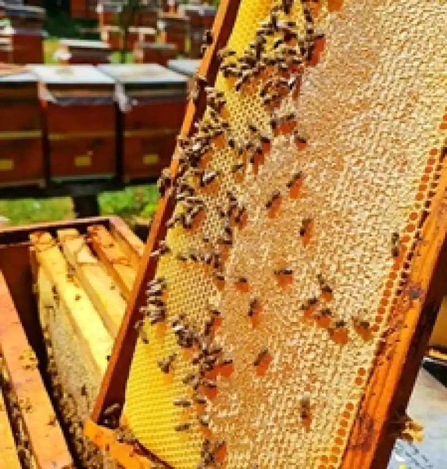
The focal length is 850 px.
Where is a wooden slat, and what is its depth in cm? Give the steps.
Pixel: (74, 301)
Opposite edges: (37, 231), (105, 369)
Span in pixels = √((105 - 37)² + (369 - 231)²) = 154 px
True span ≈ 26.1 cm
Distance from the camera = focal length · true span / span in pixels = 850 · 26.1 / 154 = 144.1 cm
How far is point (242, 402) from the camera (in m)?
1.072
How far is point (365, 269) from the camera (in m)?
1.018
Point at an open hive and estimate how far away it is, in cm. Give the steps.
Pixel: (80, 319)
Opposite edges: (81, 465), (88, 227)
Span in pixels = √((88 - 81)² + (465 - 227)²) = 238 px
True span ≈ 41.4 cm
Distance from the camera = focal length · true span / span in pixels = 850 · 41.4 / 238 = 147.9 cm
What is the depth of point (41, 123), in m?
2.180
